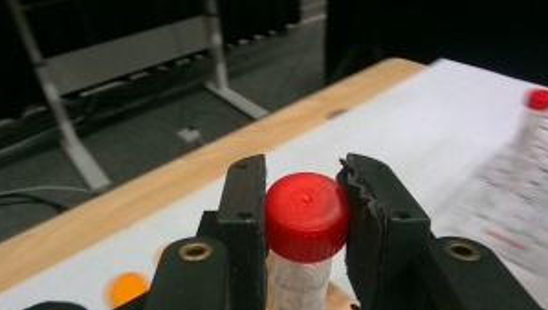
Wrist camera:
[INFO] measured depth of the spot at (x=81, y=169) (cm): 151
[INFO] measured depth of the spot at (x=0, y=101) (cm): 184
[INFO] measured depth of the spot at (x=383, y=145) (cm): 51
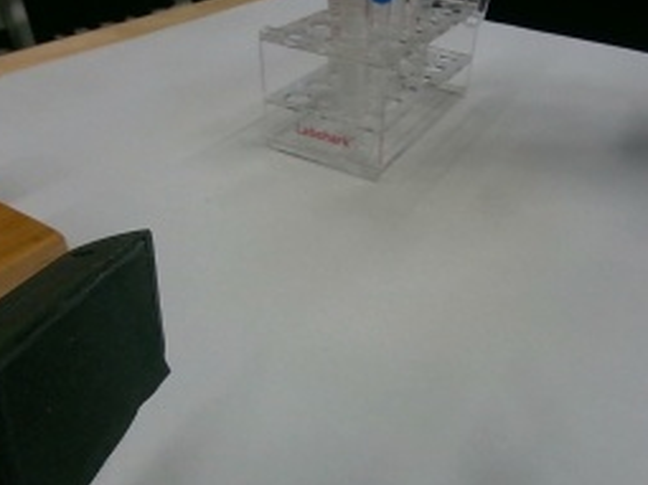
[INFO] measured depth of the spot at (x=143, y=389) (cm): 9
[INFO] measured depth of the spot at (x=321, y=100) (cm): 32
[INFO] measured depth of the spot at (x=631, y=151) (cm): 35
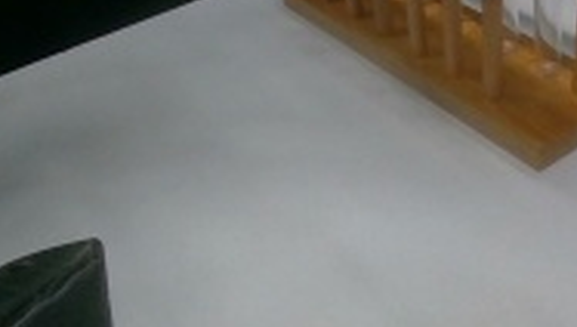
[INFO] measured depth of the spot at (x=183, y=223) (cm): 33
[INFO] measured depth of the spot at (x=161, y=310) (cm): 29
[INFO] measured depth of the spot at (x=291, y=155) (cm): 36
